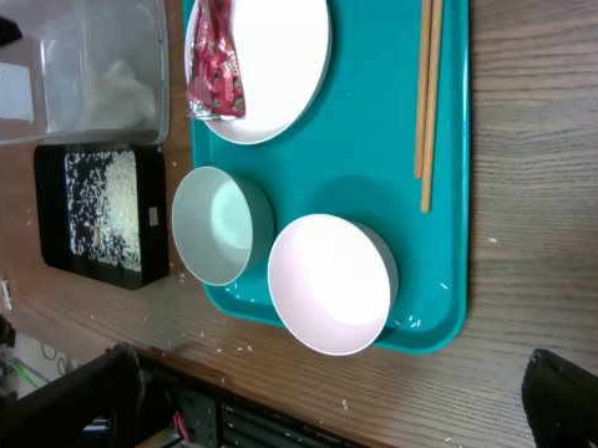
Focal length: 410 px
- Please report the distance between the lens and the point at (365,316). Reply in plain English.
- The camera is separated from the point at (365,316) by 349 millimetres.
- Tell me the distance from the viewpoint to the point at (488,103). Reply in plain English.
- The camera sees the point at (488,103) at a depth of 289 millimetres.
- What's the length of the vector from the point at (422,122) to the point at (132,112)? Reply in plain English.
- A string stretched from the point at (422,122) to the point at (132,112) would measure 333 millimetres.
- what is distance of the point at (313,208) to the camera
Reply in plain English.
- Along the camera's viewing axis, the point at (313,208) is 391 millimetres out.
